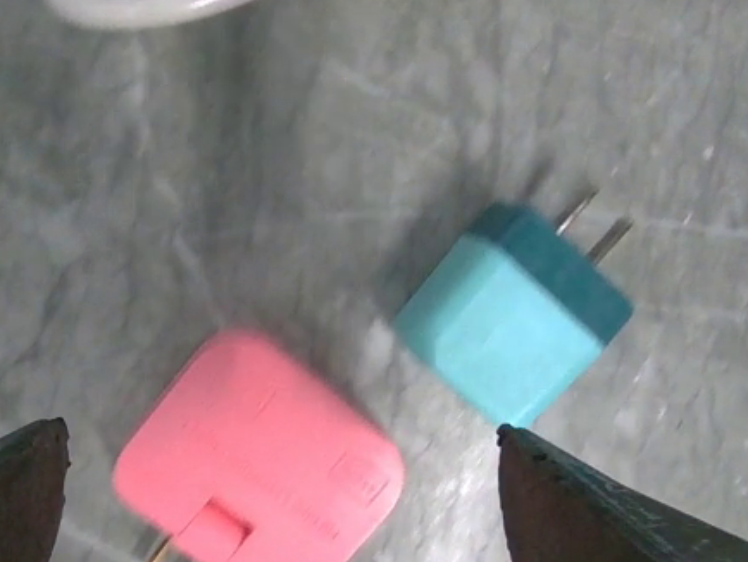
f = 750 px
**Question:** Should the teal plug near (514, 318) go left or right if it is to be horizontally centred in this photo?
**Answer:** left

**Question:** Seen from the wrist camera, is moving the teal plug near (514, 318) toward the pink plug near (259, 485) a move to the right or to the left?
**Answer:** left

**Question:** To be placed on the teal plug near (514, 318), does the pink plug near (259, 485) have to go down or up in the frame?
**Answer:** up

